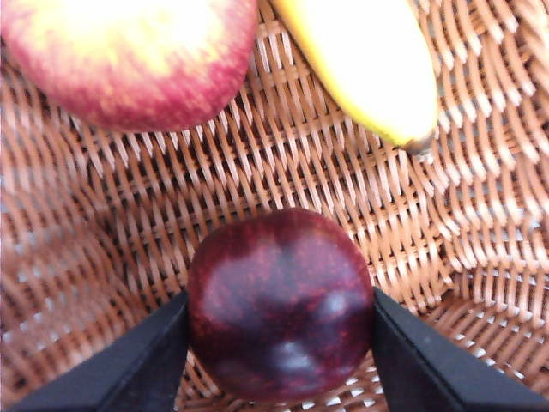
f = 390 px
- I'm wondering how far the surface at <11, 129> is from the surface at <65, 56>. Measure in centimeters.
= 5.3
- Which one is more distant from the lens: the wicker basket at pixel <283, 164> or the plum at pixel <280, 304>?
= wicker basket
- Which sits further from the lens, the surface at <135, 308> or the red-yellow apple at pixel <129, 56>?
= surface at <135, 308>
- Is the banana at pixel <364, 60> or the surface at <281, 399> the nearer one?
= surface at <281, 399>
